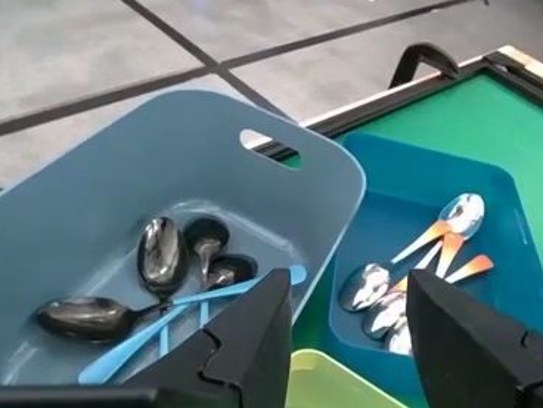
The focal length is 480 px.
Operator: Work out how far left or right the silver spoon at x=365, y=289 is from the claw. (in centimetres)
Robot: Roughly 4.2 centimetres right for the silver spoon at x=365, y=289.
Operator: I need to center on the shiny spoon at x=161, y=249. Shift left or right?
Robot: Confirmed: left.
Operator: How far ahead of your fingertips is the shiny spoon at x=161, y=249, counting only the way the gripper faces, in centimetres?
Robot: Around 25.7 centimetres to go.
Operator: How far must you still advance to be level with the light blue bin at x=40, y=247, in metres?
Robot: Still 0.189 metres.
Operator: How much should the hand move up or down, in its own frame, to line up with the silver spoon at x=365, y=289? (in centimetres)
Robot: The up/down move of the end effector in its own frame that lines it up with the silver spoon at x=365, y=289 is 16.0 centimetres down.
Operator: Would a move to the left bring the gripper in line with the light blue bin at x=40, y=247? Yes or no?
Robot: Yes.
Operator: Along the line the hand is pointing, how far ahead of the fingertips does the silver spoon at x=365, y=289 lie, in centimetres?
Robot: About 28.2 centimetres along the axis.
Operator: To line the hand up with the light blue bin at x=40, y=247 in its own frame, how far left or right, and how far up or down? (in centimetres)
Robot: The sideways and vertical offset from the gripper's axis to the light blue bin at x=40, y=247 is 18.6 centimetres left and 7.7 centimetres down.
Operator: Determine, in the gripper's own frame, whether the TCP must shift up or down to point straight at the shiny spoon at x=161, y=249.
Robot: For pointing at the shiny spoon at x=161, y=249, the required vertical shift in the gripper's frame is down.
